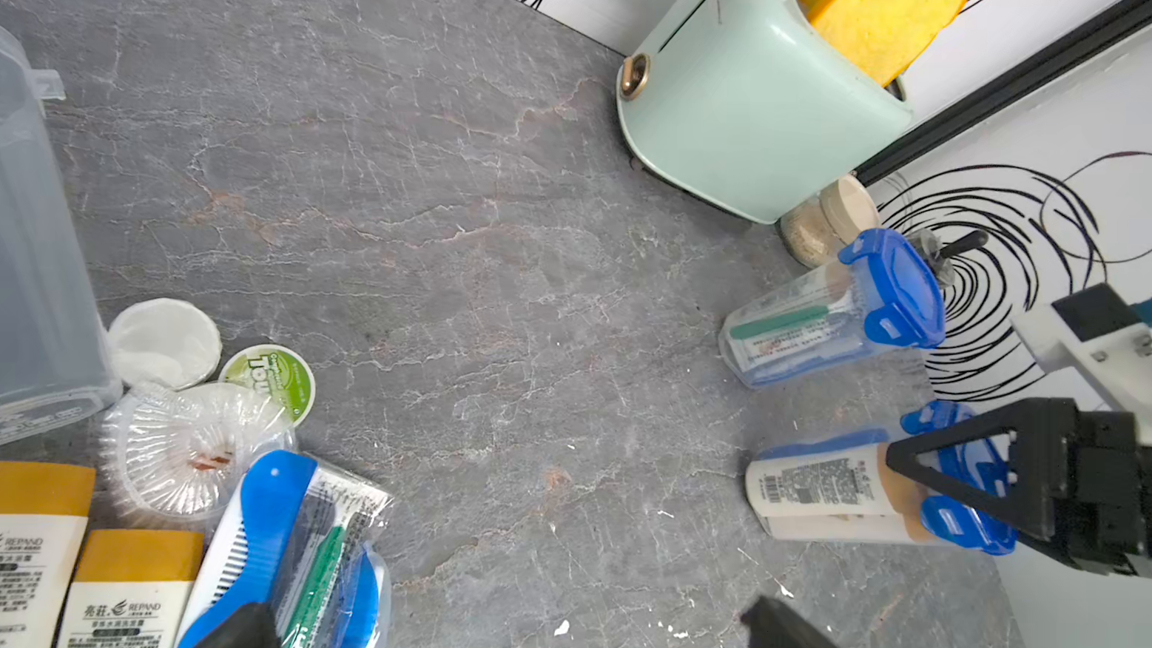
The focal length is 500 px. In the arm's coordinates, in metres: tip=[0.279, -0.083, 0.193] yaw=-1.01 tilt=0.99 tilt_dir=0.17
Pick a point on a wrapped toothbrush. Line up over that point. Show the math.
Wrapped toothbrush: pixel (325, 572)
Where the gripper would land: (326, 592)
Gap right in the image ≈ -0.001 m
Gap up in the image ≈ 0.008 m
Image right, in the arm's axes = (cos(yaw), sin(yaw)) = (cos(-1.01), sin(-1.01)) = (0.532, -0.847)
Image up, in the arm's axes = (-sin(yaw), cos(yaw)) = (0.847, 0.532)
Move = gap right × image right + gap up × image up = -0.001 × (0.532, -0.847) + 0.008 × (0.847, 0.532) = (0.006, 0.005) m
New position = tip + move = (0.279, -0.083) + (0.006, 0.005) = (0.285, -0.078) m
Distance to move = √(0.006² + 0.005²) = 0.008 m
Lined up to begin with (within 0.02 m)? 0.008 < 0.02, so yes
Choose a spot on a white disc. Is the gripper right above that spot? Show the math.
White disc: pixel (163, 342)
Where the gripper would land: (326, 592)
Gap right in the image ≈ -0.088 m
Gap up in the image ≈ 0.104 m
Image right, in the arm's axes = (cos(yaw), sin(yaw)) = (cos(-1.01), sin(-1.01)) = (0.532, -0.847)
Image up, in the arm's axes = (-sin(yaw), cos(yaw)) = (0.847, 0.532)
Move = gap right × image right + gap up × image up = -0.088 × (0.532, -0.847) + 0.104 × (0.847, 0.532) = (0.041, 0.130) m
New position = tip + move = (0.279, -0.083) + (0.041, 0.130) = (0.320, 0.047) m
Distance to move = √(0.041² + 0.130²) = 0.136 m
Lined up (within 0.02 m)? 0.136 ≥ 0.02, so no
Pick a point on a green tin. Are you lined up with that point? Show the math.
Green tin: pixel (268, 382)
Where the gripper would land: (326, 592)
Gap right in the image ≈ -0.039 m
Gap up in the image ≈ 0.093 m
Image right, in the arm's axes = (cos(yaw), sin(yaw)) = (cos(-1.01), sin(-1.01)) = (0.532, -0.847)
Image up, in the arm's axes = (-sin(yaw), cos(yaw)) = (0.847, 0.532)
Move = gap right × image right + gap up × image up = -0.039 × (0.532, -0.847) + 0.093 × (0.847, 0.532) = (0.058, 0.083) m
New position = tip + move = (0.279, -0.083) + (0.058, 0.083) = (0.337, 0.000) m
Distance to move = √(0.058² + 0.083²) = 0.101 m
Lined up (within 0.02 m)? 0.101 ≥ 0.02, so no
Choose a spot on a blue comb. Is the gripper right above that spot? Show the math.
Blue comb: pixel (257, 520)
Where the gripper would land: (326, 592)
Gap right in the image ≈ -0.034 m
Gap up in the image ≈ 0.028 m
Image right, in the arm's axes = (cos(yaw), sin(yaw)) = (cos(-1.01), sin(-1.01)) = (0.532, -0.847)
Image up, in the arm's axes = (-sin(yaw), cos(yaw)) = (0.847, 0.532)
Move = gap right × image right + gap up × image up = -0.034 × (0.532, -0.847) + 0.028 × (0.847, 0.532) = (0.006, 0.044) m
New position = tip + move = (0.279, -0.083) + (0.006, 0.044) = (0.285, -0.039) m
Distance to move = √(0.006² + 0.044²) = 0.044 m
Lined up (within 0.02 m)? 0.044 ≥ 0.02, so no
